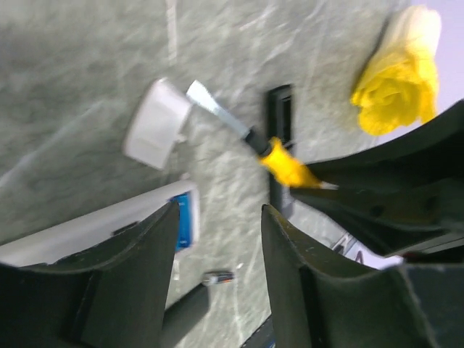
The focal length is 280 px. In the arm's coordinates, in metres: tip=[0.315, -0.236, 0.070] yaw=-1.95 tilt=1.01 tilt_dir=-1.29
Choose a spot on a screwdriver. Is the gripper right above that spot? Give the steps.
Screwdriver: at (288, 172)
Spot straight below the gripper: (154, 184)
Offset right in the picture ≈ 0.071 m
Offset up in the picture ≈ 0.003 m
Picture right, in the arm's axes = (cos(yaw), sin(yaw)) = (cos(-1.95), sin(-1.95)) = (-0.370, -0.929)
Picture up, in the arm's axes = (-sin(yaw), cos(yaw)) = (0.929, -0.370)
Move = offset right × picture right + offset up × picture up = 0.071 × (-0.370, -0.929) + 0.003 × (0.929, -0.370) = (-0.023, -0.067) m
Goal = tip + move = (0.315, -0.236) + (-0.023, -0.067) = (0.292, -0.303) m
Distance to move = √((-0.023)² + (-0.067)²) = 0.071 m
Lined up (within 0.02 m)? 0.071 ≥ 0.02, so no
